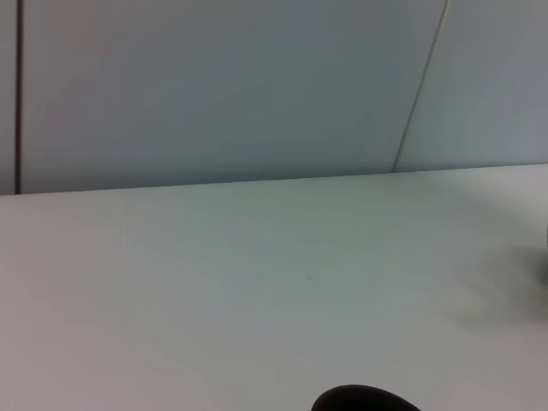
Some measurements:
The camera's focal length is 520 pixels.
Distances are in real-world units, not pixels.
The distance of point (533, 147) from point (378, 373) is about 60.6cm.
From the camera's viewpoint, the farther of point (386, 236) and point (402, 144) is point (402, 144).
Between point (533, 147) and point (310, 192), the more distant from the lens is point (533, 147).
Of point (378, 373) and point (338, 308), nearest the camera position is point (378, 373).
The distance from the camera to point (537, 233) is 50.2cm.
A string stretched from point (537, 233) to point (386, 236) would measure 17.7cm.
